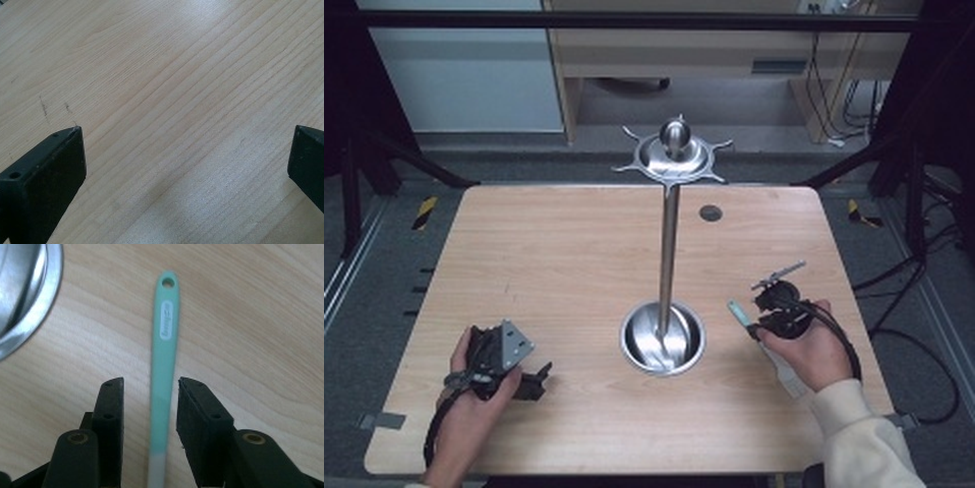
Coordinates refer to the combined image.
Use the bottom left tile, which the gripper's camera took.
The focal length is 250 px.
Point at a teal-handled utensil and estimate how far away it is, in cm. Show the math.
Location: (163, 352)
Edges: (149, 394), (171, 396)
Size in the image = sqrt((171 - 149)^2 + (396 - 394)^2) = 22 px
Physical size ≈ 1.3 cm
Distance from the camera = focal length * physical size / size in the image = 250 * 1.3 / 22 = 14.8 cm
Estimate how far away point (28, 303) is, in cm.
15.5
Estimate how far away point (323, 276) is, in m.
0.159
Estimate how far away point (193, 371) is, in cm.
15.1
